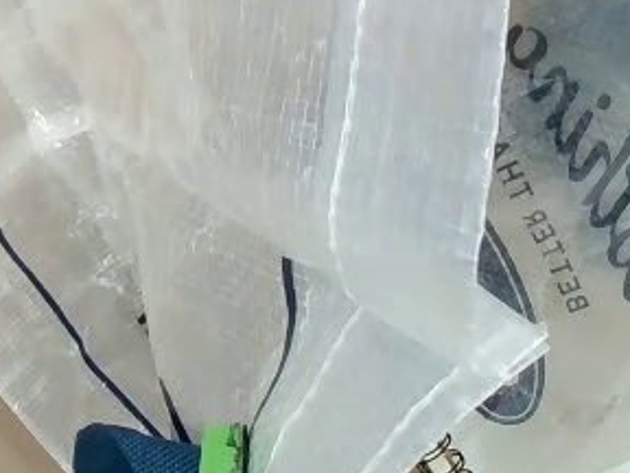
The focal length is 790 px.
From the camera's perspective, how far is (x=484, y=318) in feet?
0.325

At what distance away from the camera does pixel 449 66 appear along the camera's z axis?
9.5 cm

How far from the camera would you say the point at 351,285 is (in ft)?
0.375

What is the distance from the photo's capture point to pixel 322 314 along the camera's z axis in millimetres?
120

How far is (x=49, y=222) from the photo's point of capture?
28.6 centimetres

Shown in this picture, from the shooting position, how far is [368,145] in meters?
0.106

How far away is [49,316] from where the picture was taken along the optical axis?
0.287m

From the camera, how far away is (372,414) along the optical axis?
0.108 m

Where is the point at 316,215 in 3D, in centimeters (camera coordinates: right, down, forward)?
(0.0, -0.3, 11.5)

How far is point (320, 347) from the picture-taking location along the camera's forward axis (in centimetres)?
11.9

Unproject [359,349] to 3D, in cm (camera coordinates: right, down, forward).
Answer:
(0.7, 1.6, 11.3)

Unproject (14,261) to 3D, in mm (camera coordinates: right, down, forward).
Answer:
(-112, 8, 281)
